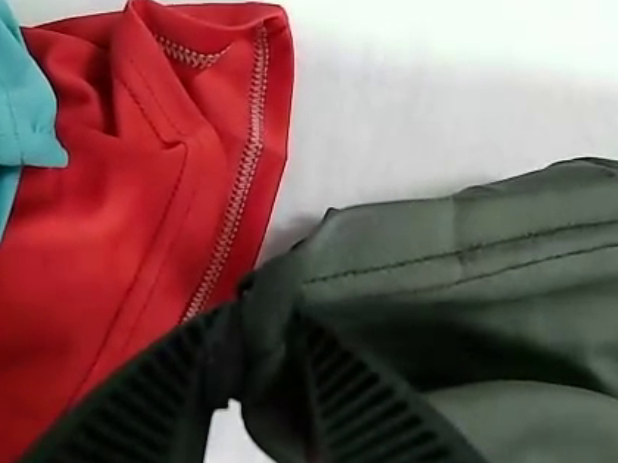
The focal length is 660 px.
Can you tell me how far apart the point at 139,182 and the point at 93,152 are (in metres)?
0.02

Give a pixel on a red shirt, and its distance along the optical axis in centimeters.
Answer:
[87,247], 20.5 centimeters

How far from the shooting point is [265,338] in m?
0.13

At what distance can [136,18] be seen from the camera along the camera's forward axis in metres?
0.22

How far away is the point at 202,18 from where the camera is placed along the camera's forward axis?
9.42 inches

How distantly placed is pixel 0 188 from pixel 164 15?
8.1 cm

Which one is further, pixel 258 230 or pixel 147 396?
pixel 258 230

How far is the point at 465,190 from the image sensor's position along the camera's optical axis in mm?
254

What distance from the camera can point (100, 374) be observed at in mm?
193

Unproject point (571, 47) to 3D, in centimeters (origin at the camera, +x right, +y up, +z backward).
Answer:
(9.9, 7.0, -25.5)

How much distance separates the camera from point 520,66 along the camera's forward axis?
0.839 feet

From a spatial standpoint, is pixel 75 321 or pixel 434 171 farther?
pixel 434 171

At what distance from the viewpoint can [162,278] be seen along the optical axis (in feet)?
0.70

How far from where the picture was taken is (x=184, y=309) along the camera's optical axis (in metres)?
0.23

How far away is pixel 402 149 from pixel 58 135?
12.5 centimetres

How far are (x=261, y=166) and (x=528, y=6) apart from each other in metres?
0.12

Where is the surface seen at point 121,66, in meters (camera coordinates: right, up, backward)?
(-0.064, 0.056, -0.224)

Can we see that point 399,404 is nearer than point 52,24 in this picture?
Yes
